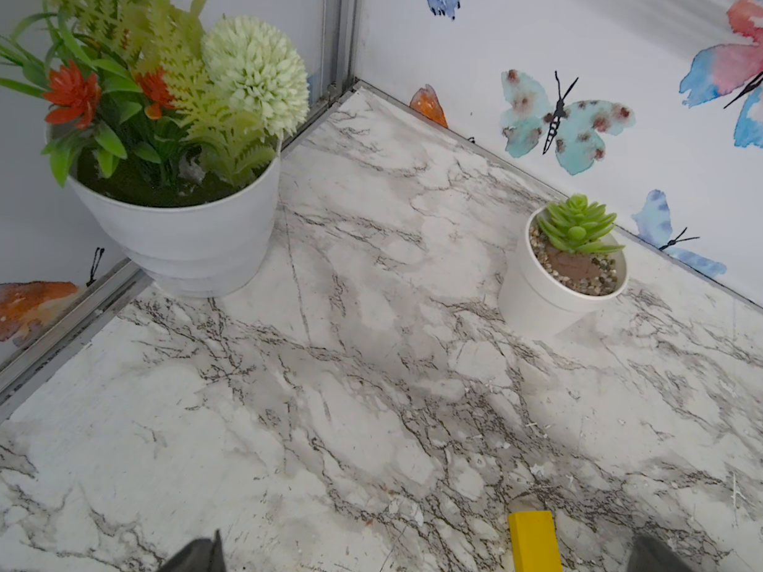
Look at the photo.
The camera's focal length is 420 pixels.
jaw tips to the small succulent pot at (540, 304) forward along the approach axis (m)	0.25
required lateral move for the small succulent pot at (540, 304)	right
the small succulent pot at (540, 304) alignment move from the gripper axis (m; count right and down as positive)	(0.10, 0.06)
